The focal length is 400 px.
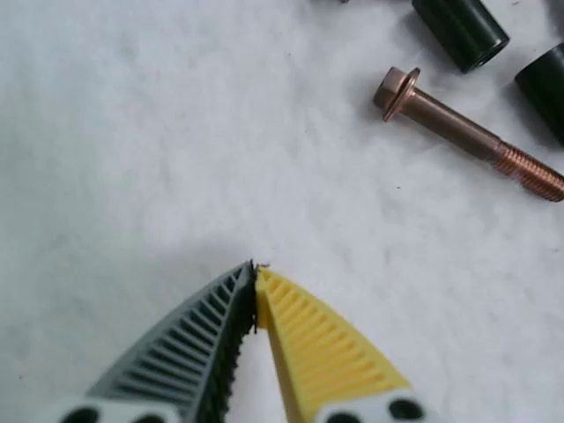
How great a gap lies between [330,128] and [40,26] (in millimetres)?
121

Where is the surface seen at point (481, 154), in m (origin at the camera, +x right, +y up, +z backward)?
(0.069, 0.020, -0.138)

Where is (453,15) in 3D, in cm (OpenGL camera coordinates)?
(5.9, 6.8, -13.8)

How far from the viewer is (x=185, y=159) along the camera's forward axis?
14.6 centimetres

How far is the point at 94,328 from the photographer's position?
13.8cm

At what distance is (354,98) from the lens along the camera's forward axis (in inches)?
5.80

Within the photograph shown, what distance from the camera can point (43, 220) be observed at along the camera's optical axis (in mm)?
144

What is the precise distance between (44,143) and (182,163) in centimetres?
5.3

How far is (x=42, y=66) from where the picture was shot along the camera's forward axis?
15.4cm

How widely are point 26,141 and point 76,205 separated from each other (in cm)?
3.2

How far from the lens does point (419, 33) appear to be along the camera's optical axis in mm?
150

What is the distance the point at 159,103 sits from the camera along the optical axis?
0.491ft

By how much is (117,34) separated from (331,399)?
149mm

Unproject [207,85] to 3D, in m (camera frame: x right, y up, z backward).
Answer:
(-0.029, 0.047, -0.150)

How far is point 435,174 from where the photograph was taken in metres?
0.143

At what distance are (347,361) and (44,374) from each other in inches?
4.27

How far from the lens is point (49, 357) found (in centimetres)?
13.7

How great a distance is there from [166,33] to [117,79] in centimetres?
2.6
